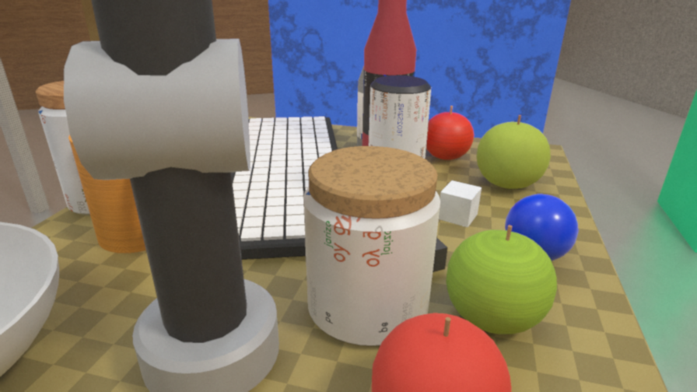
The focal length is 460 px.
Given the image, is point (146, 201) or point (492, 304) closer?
point (146, 201)

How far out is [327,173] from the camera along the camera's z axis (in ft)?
0.911

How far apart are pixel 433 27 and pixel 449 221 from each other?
0.513 meters

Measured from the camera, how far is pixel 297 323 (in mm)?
321

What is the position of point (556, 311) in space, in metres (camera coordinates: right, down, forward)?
(0.152, 0.084, 0.334)

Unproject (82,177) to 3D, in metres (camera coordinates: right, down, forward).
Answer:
(-0.216, -0.015, 0.372)

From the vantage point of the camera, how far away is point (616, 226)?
1.903m

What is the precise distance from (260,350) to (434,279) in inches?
6.31

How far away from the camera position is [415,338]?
223 mm

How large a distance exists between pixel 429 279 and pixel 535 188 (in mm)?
278

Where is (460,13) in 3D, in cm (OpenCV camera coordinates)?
(20.0, -32.4, 81.3)

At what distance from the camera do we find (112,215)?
1.246ft

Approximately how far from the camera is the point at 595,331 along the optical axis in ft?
1.038

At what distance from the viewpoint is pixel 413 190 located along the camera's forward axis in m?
0.258

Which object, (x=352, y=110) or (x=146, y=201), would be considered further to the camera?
(x=352, y=110)

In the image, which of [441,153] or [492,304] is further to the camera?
[441,153]

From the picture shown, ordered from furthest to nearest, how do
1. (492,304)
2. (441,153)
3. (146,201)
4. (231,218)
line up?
(441,153) > (492,304) > (231,218) > (146,201)

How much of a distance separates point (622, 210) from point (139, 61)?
226.0 cm

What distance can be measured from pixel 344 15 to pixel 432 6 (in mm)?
165

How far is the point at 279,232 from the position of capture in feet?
1.301

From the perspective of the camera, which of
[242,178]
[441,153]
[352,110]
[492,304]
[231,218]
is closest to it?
[231,218]

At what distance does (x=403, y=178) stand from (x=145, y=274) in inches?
9.13

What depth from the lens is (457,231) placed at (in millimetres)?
434
